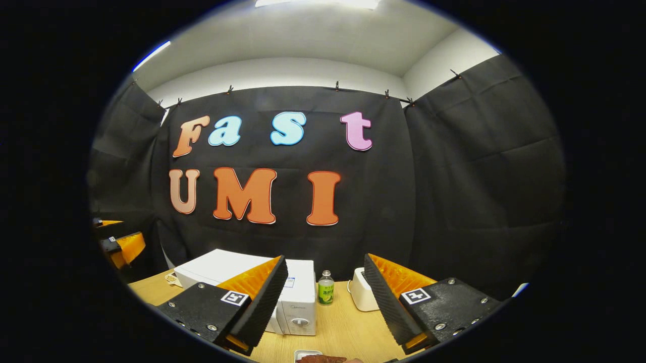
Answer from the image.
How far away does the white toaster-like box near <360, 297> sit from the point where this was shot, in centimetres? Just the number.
43.6

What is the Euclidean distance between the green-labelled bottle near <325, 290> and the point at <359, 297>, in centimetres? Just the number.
13.1

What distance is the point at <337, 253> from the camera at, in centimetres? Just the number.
73.7

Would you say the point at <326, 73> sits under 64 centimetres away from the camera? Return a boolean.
False

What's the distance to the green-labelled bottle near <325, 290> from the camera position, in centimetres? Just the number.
47.7

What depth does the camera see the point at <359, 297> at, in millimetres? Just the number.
448

